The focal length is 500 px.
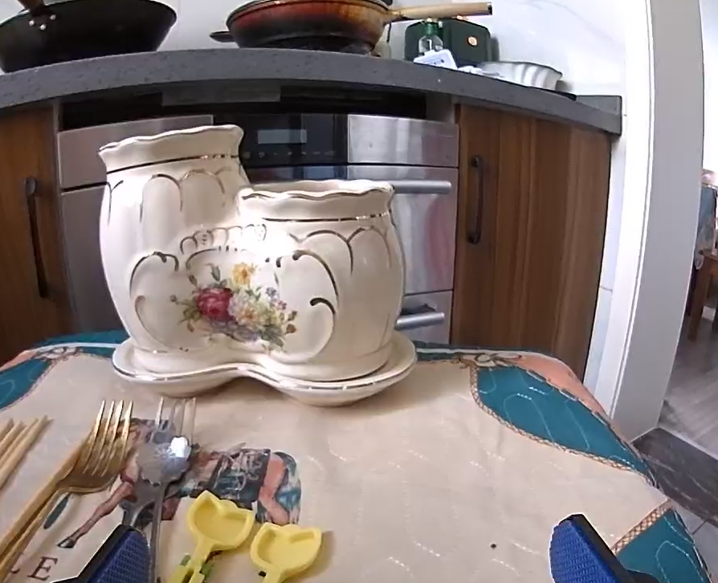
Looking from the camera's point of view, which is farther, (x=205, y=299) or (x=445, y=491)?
(x=205, y=299)

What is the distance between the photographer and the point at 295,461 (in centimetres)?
21.6

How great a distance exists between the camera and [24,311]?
530 millimetres

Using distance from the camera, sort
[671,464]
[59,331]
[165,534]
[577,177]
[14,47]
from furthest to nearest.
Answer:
[671,464]
[577,177]
[14,47]
[59,331]
[165,534]

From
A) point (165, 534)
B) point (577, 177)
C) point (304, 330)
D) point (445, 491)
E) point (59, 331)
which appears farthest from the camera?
point (577, 177)

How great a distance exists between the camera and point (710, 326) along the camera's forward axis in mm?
2145

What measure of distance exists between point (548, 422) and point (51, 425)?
11.13 inches

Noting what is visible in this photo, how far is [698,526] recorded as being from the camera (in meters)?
0.789

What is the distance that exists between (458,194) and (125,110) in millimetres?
532

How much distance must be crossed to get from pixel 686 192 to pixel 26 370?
49.68 inches

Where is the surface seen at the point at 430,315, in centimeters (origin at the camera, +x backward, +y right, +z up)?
(-79.1, 11.5, -3.8)

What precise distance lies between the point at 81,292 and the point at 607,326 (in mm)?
1040

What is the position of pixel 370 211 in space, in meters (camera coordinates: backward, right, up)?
(-0.242, 0.006, 0.039)

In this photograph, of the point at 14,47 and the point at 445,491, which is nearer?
the point at 445,491

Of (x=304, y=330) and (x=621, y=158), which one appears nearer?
(x=304, y=330)

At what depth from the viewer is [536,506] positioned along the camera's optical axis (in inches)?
7.12

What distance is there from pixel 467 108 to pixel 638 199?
0.447 metres

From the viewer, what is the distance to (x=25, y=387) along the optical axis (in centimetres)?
28.2

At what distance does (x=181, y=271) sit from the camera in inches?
9.49

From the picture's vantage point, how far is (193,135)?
0.775 feet

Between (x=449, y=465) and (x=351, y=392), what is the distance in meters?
0.063

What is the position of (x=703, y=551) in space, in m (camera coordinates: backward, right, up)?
(-0.717, 0.710, -0.480)

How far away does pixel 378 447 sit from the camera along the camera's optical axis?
226mm
